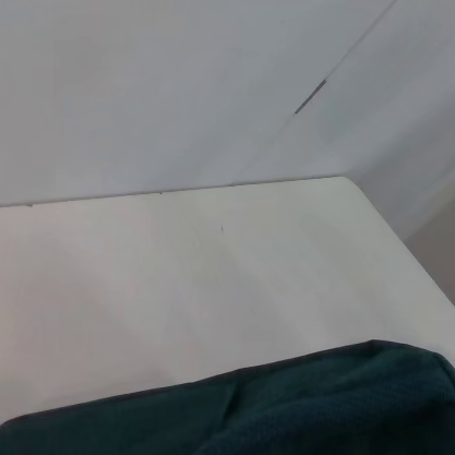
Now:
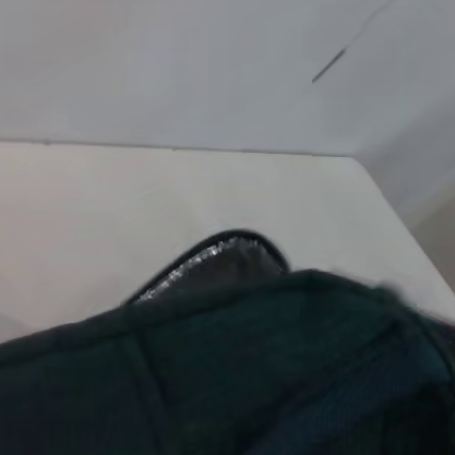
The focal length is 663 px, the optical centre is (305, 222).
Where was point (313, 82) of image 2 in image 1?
[295, 115]
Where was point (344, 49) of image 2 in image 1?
[322, 82]
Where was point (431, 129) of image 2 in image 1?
[422, 141]
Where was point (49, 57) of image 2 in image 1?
[20, 128]
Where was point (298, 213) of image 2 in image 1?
[290, 243]
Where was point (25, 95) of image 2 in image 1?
[0, 165]
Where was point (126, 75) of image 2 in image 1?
[101, 134]
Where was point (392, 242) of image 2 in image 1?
[388, 261]
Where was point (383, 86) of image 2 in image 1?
[367, 109]
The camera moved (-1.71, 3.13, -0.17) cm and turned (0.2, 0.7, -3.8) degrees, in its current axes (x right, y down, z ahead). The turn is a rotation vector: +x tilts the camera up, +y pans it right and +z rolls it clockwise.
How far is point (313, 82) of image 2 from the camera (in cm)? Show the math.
Same point in image 1: (295, 115)
Lens distortion: small
With the camera's turn undone = (295, 115) rotated by (-0.2, -0.7, 3.8) degrees = (294, 117)
Shift in y = 117 - 82 = 35 px
Pixels from centre = 117 - 222 = -105 px
Depth = (focal length × move down - pixels from centre × move ahead) / shift = (663 × 3.13 - (-105) × (-0.17)) / 35 = (2075.19 - 17.85) / 35 = 2057.34 / 35 = 58.8 cm
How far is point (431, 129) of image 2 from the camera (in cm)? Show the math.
Same point in image 1: (422, 141)
Lens distortion: small
With the camera's turn undone = (422, 141) rotated by (-0.2, -0.7, 3.8) degrees = (419, 151)
Shift in y = 151 - 129 = 22 px
Pixels from centre = 151 - 222 = -71 px
Depth = (focal length × move down - pixels from centre × move ahead) / shift = (663 × 3.13 - (-71) × (-0.17)) / 22 = (2075.19 - 12.07) / 22 = 2063.12 / 22 = 93.8 cm
